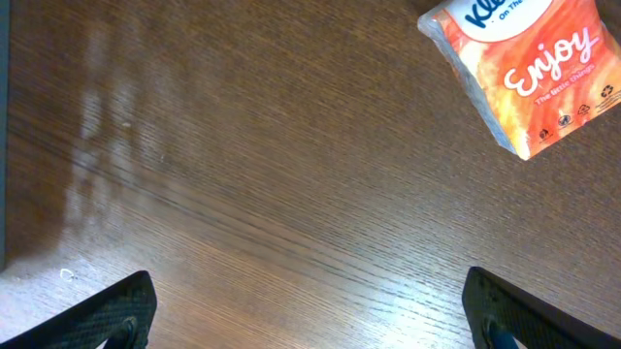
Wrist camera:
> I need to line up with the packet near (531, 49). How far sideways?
I'd say 8.2 centimetres to the right.
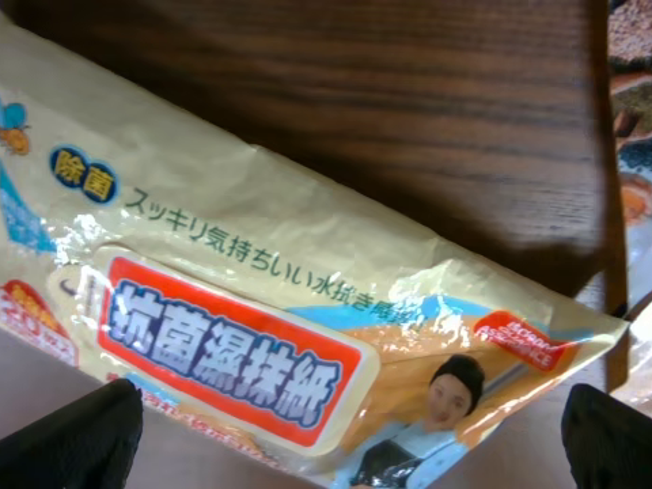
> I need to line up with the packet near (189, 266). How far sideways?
I'd say 4.9 centimetres to the left.
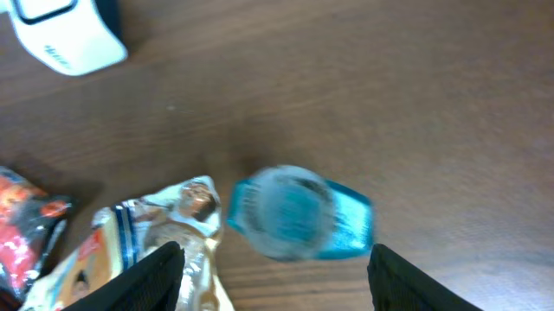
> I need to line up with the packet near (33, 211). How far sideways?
I'd say 24.3 centimetres to the left.
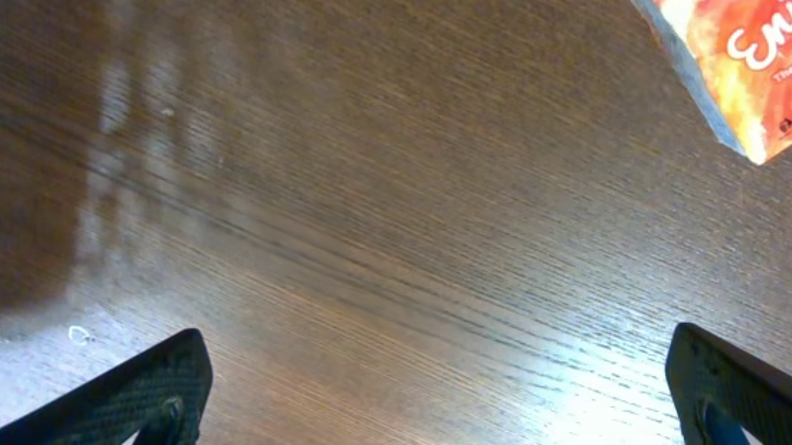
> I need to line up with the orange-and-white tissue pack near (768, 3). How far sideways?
I'd say 8.2 centimetres to the right.
